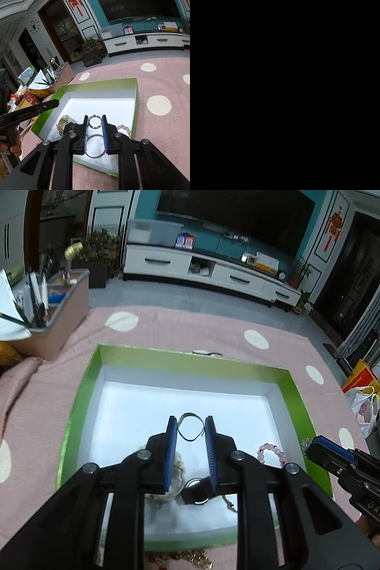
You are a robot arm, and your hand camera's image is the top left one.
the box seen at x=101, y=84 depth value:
10.1 inches.
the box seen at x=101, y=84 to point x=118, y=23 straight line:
74.1 inches.
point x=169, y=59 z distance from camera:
11.6 inches.
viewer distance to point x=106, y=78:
15.3 inches.
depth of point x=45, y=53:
95.1 inches.
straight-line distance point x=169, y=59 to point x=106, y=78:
13.0 inches.
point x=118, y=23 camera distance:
53.8 inches.
